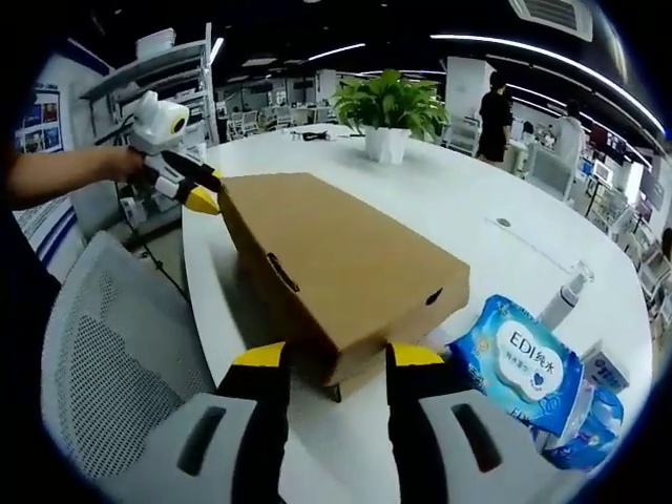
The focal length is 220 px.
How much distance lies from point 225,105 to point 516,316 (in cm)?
719.6

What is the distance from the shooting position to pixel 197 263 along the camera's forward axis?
328 millimetres

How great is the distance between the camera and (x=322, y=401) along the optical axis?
0.17 meters

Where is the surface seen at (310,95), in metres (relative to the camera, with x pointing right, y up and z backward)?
(-0.839, 4.743, -5.644)

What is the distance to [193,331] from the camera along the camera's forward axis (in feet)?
0.76

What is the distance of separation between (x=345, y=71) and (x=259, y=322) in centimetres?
745.4

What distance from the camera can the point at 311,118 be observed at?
5.20 meters

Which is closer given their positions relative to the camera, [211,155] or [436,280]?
[436,280]

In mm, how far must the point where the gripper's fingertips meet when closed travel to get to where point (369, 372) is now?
98

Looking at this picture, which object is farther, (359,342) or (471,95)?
(471,95)

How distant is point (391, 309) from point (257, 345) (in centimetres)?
17.7

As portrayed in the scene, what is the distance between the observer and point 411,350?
0.09 meters

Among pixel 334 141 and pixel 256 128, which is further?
pixel 256 128

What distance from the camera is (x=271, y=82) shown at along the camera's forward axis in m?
5.03

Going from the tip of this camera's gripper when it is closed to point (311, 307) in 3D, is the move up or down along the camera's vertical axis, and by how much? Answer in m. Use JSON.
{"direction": "up", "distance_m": 0.026}

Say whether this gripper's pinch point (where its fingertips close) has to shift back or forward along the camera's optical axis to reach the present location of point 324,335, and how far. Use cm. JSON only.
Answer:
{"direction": "back", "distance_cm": 3.4}

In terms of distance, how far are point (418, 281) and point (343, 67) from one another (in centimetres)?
741.1

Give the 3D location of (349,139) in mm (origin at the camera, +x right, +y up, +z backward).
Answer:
(61, 569, -1058)

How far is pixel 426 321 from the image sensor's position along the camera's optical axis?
13.4 cm

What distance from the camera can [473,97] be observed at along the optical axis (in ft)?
11.68

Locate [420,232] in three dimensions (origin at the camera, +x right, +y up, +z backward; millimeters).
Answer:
(151, 28, -383)

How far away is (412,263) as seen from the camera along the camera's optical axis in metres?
0.14

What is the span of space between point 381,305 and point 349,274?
0.091 ft

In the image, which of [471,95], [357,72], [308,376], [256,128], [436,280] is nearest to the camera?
[436,280]

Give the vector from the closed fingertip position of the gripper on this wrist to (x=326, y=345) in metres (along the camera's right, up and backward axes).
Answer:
(-0.016, 0.011, 0.034)

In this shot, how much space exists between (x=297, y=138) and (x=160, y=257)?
154.7 cm

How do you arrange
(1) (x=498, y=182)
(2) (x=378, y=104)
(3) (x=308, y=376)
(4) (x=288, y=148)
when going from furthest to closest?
(4) (x=288, y=148) > (1) (x=498, y=182) > (2) (x=378, y=104) > (3) (x=308, y=376)
